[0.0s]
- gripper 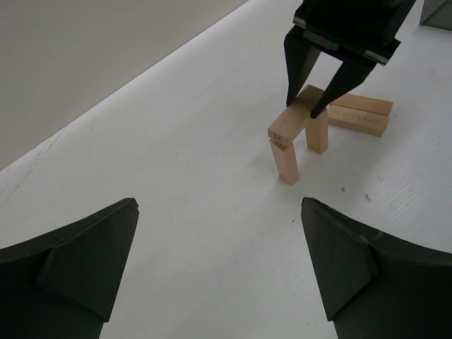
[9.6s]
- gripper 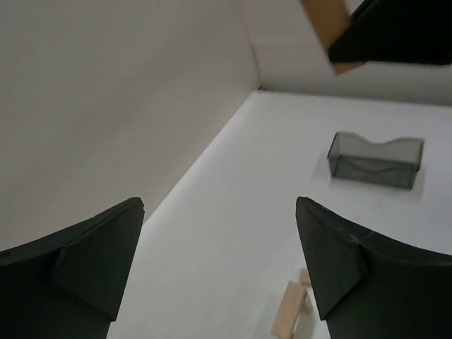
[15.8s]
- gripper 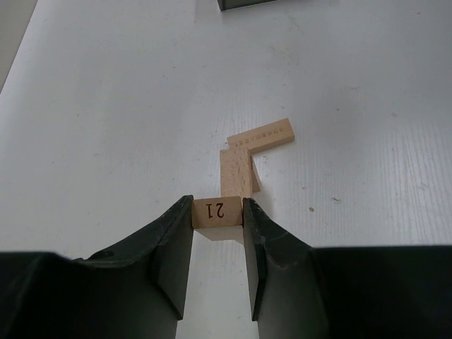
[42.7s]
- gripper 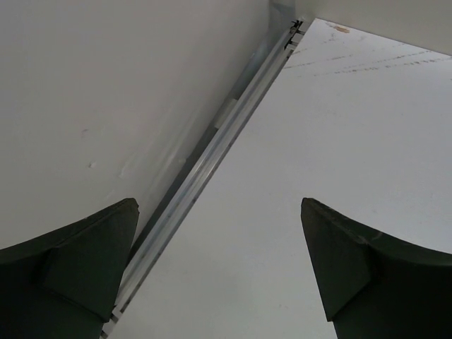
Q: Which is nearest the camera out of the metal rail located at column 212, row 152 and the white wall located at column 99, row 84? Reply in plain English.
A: the white wall
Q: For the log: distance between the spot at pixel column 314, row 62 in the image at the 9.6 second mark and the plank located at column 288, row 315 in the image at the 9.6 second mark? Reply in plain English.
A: Best guess: 66.6 cm.
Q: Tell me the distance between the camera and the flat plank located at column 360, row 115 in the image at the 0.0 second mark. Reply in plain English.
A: Roughly 35.9 cm.
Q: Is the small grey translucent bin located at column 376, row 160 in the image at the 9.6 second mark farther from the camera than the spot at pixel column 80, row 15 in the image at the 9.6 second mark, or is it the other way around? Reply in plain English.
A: The small grey translucent bin located at column 376, row 160 in the image at the 9.6 second mark, it's more distant.
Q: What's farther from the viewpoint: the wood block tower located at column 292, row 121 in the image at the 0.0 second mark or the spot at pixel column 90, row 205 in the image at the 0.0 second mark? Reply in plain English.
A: I'd go with the spot at pixel column 90, row 205 in the image at the 0.0 second mark.
